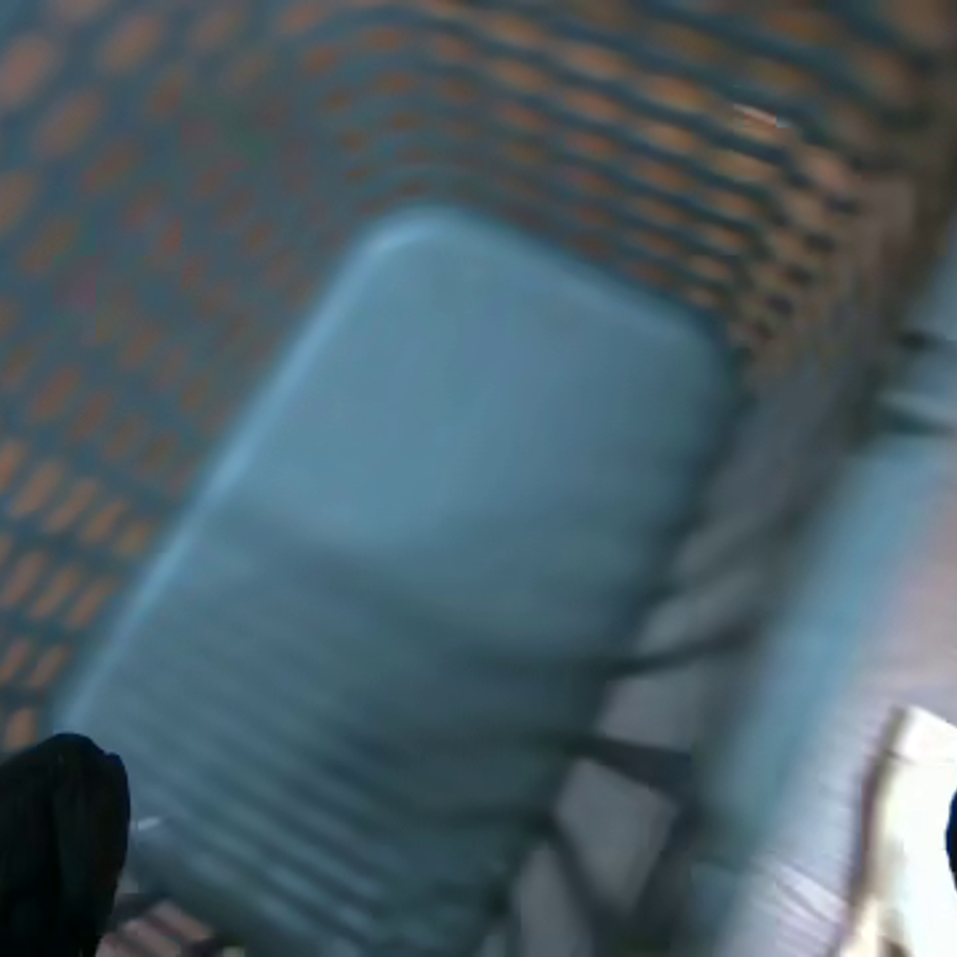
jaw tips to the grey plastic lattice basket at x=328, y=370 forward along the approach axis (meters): 0.358
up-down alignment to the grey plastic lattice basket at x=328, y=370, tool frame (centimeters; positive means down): 7.4
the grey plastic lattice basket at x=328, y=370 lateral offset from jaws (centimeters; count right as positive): -10.2
